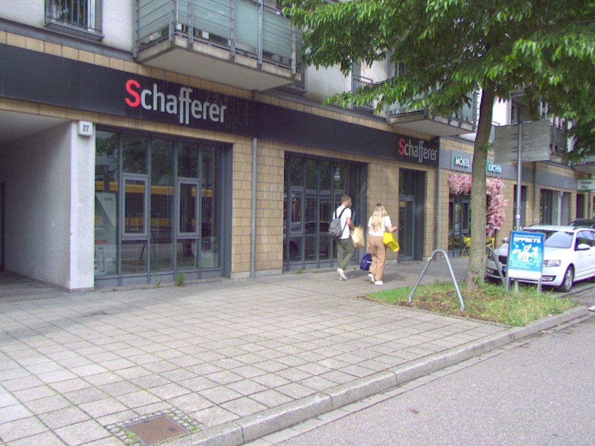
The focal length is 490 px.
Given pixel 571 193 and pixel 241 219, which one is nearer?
pixel 241 219

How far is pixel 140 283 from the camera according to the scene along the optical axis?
9.66m

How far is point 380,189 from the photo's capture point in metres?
15.4

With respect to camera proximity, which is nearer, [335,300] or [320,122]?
[335,300]

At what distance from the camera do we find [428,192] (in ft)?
57.5

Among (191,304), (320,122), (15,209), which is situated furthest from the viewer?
(320,122)

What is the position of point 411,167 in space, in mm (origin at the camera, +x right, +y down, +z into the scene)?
(3752, -1779, 17381)

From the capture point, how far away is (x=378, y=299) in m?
9.25

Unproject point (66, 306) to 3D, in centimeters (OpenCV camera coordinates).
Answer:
(-351, 123, 712)

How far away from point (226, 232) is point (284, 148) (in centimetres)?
252

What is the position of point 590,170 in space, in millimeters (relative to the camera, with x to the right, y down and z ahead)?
(16834, -2931, 31558)

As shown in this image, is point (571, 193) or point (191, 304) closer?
point (191, 304)

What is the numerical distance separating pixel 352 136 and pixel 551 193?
18082mm

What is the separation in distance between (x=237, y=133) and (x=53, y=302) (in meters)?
5.34

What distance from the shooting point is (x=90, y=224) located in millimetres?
10042

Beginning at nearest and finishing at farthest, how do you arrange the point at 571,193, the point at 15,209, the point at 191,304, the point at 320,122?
the point at 191,304 → the point at 15,209 → the point at 320,122 → the point at 571,193

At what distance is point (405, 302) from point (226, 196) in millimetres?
4624

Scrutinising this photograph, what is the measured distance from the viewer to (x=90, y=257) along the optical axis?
854cm

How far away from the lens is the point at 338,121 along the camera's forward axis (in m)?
13.4

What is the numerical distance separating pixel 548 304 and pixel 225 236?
250 inches

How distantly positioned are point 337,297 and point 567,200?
25266 mm

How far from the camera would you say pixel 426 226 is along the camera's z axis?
1759cm

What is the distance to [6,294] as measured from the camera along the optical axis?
7.76 meters
